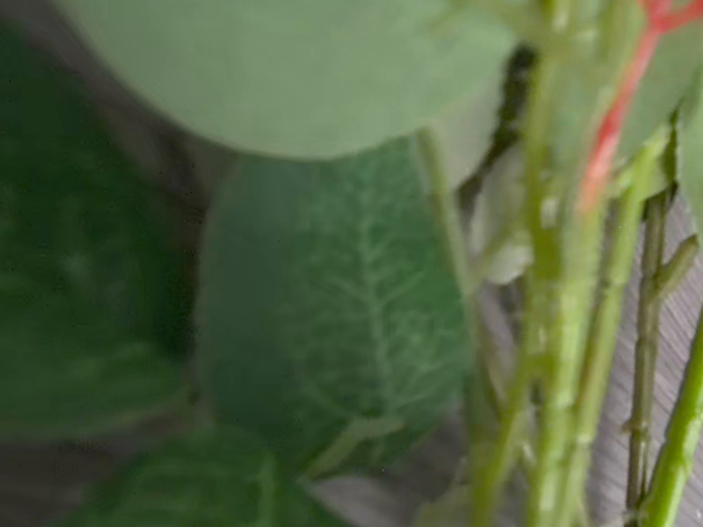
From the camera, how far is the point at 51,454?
0.061 m

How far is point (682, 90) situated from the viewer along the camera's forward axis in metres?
0.073

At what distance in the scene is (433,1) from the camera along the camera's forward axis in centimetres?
5.7

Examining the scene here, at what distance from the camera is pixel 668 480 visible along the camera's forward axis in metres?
0.094
